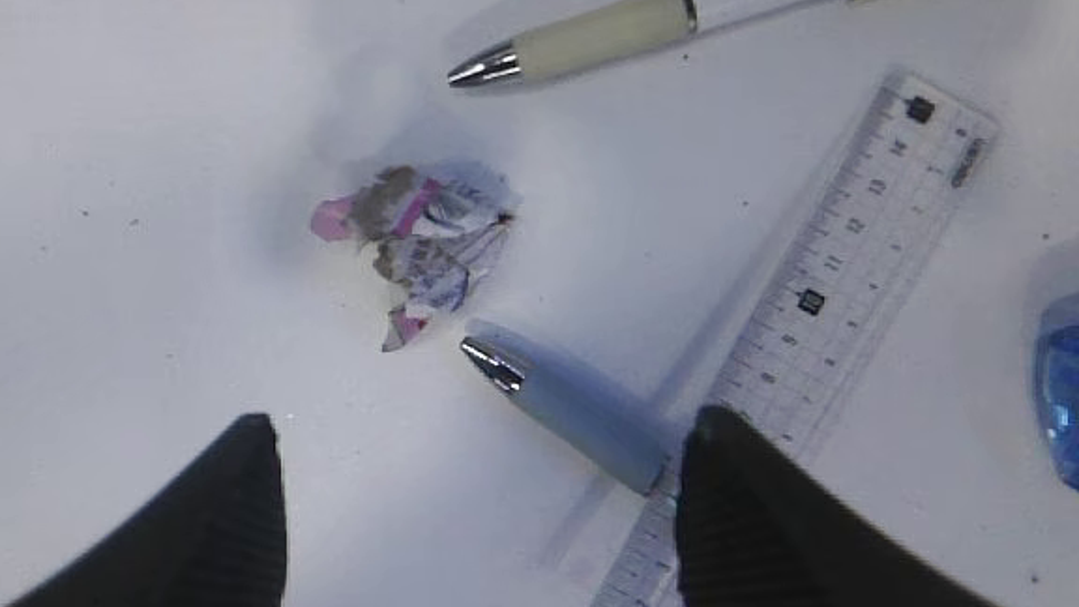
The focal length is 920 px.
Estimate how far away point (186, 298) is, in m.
0.223
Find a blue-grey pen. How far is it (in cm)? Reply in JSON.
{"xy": [564, 401], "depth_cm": 21.4}
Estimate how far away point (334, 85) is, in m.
0.214
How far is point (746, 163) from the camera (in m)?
0.213
